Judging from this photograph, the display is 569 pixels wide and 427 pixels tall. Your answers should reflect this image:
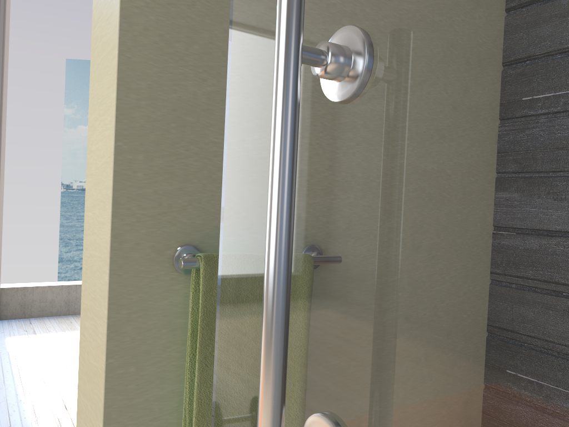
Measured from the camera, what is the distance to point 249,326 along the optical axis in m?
0.40

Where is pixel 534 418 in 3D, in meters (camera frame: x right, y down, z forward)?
(0.10, 0.08, 0.20)

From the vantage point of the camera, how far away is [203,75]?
2.52 feet

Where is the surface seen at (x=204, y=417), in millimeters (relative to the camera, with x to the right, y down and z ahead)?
(-118, 300, 724)

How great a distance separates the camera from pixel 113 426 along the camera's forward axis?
0.72 metres

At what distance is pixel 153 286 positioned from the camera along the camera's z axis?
2.42 feet

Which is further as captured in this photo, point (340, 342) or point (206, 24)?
point (206, 24)

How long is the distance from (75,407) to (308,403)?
2464 mm

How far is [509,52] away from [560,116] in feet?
0.13

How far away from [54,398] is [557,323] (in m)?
2.78

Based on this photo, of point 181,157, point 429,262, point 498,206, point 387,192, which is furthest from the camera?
point 181,157

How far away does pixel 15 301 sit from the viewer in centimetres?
397

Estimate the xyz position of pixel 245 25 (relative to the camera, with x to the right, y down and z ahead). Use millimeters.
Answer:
(-33, -161, 421)

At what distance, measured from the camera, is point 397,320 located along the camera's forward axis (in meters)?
0.26

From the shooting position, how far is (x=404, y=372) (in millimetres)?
256

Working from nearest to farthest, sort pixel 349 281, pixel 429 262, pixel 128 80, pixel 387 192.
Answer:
pixel 429 262 → pixel 387 192 → pixel 349 281 → pixel 128 80

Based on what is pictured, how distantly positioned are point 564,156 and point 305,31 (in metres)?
0.21

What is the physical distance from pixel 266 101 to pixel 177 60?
0.41m

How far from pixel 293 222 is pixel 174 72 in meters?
0.54

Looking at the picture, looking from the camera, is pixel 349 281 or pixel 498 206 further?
pixel 349 281

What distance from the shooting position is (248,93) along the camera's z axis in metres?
0.41

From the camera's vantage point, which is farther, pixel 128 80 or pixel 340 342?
pixel 128 80

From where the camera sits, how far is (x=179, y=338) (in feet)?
2.51
